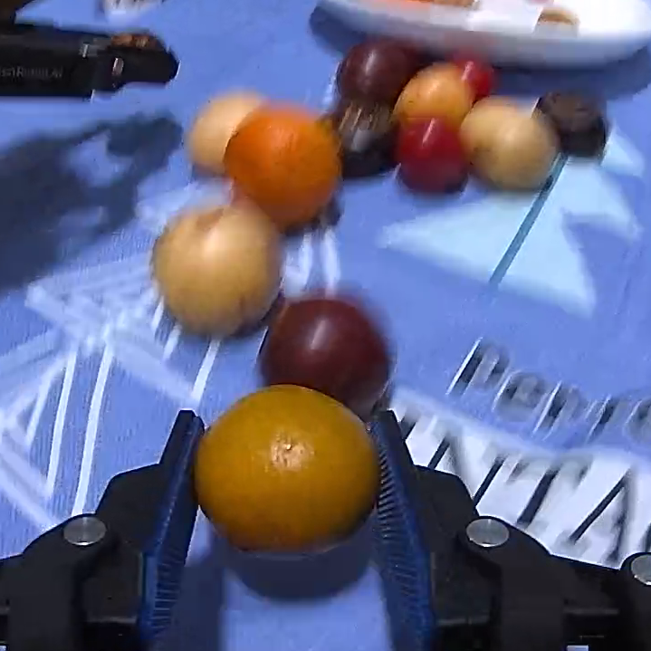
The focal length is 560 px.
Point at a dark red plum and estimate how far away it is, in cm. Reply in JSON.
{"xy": [323, 355], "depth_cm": 14.6}
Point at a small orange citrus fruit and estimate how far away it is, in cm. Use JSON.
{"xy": [285, 469], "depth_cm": 9.8}
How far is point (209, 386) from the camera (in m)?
0.18
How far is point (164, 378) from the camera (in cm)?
18.2
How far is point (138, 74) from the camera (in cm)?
22.8
